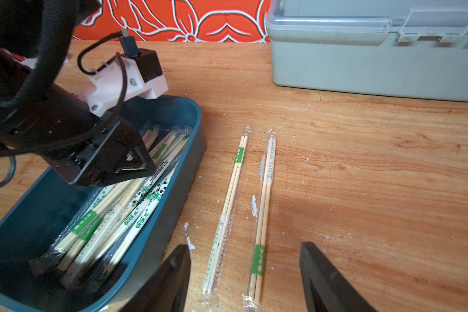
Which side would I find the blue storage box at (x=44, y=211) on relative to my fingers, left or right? left
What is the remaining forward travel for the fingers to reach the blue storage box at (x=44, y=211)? 0.094 meters
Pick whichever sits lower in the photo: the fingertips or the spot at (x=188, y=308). the spot at (x=188, y=308)
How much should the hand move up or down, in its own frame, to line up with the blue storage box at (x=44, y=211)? down by 0.065 meters
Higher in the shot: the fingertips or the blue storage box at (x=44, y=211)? the blue storage box at (x=44, y=211)
